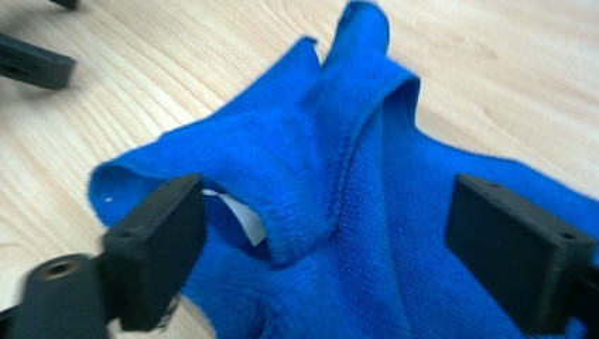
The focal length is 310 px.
pixel (103,136) z distance from camera	17.8 cm
pixel (27,181) or pixel (211,76) in front	pixel (27,181)
true distance pixel (457,34) to pixel (512,170)	12.1 cm
